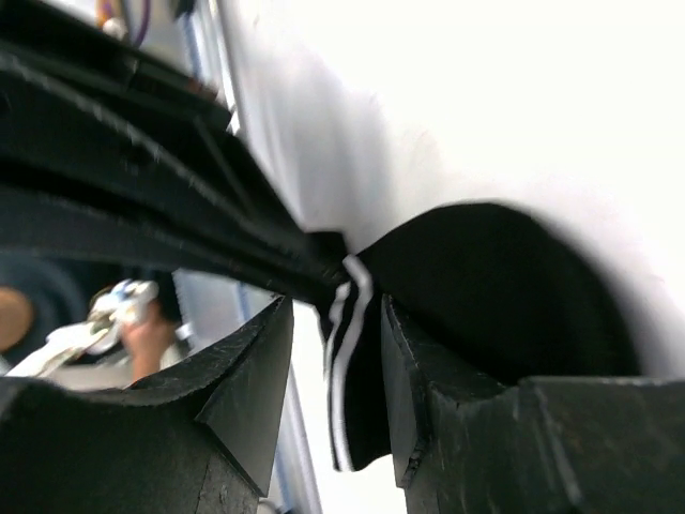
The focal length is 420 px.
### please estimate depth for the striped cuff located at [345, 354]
146 millimetres

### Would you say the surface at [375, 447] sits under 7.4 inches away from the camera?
yes

